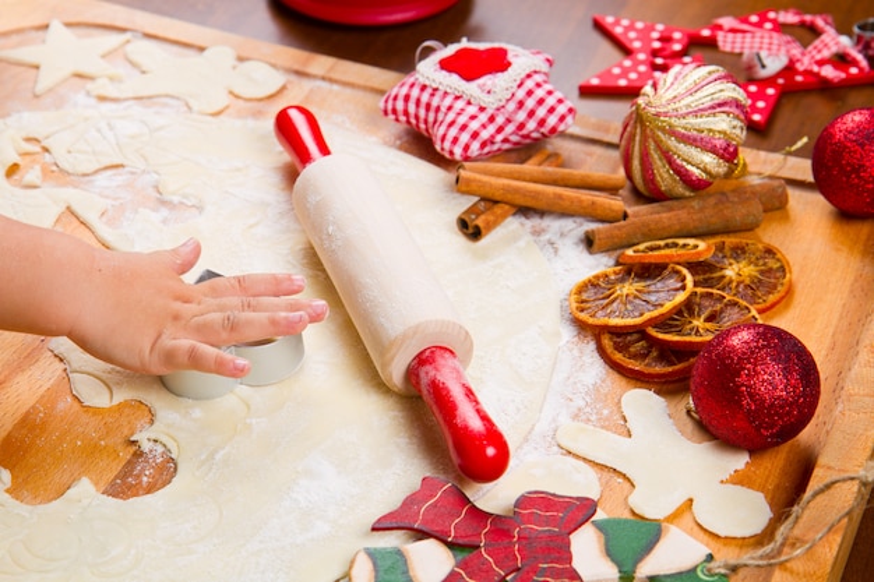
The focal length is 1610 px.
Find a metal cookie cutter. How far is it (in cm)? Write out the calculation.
Pixel: (257, 353)
Edge pixels: (165, 387), (303, 348)
Size in the image = √((303 − 165)² + (387 − 348)²) = 143 px
Physical size ≈ 6.3 cm
Distance from the camera = focal length × physical size ÷ size in the image = 1610 × 6.3 ÷ 143 = 70.9 cm
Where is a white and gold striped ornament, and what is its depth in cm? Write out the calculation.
Pixel: (684, 131)
Edge pixels: (640, 190), (729, 73)
Size in the image = √((729 − 640)² + (190 − 73)²) = 147 px
Physical size ≈ 7.1 cm
Distance from the camera = focal length × physical size ÷ size in the image = 1610 × 7.1 ÷ 147 = 77.8 cm
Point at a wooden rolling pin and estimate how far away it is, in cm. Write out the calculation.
Pixel: (391, 293)
Edge pixels: (285, 109), (497, 478)
Size in the image = √((497 − 285)² + (478 − 109)²) = 426 px
Physical size ≈ 18.6 cm
Distance from the camera = focal length × physical size ÷ size in the image = 1610 × 18.6 ÷ 426 = 70.3 cm
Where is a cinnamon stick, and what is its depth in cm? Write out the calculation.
Pixel: (679, 224)
Edge pixels: (585, 240), (761, 208)
Size in the image = √((761 − 585)² + (240 − 208)²) = 179 px
Physical size ≈ 8.6 cm
Distance from the camera = focal length × physical size ÷ size in the image = 1610 × 8.6 ÷ 179 = 77.4 cm
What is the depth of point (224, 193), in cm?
80.7
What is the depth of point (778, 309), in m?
0.746
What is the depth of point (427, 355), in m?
0.689
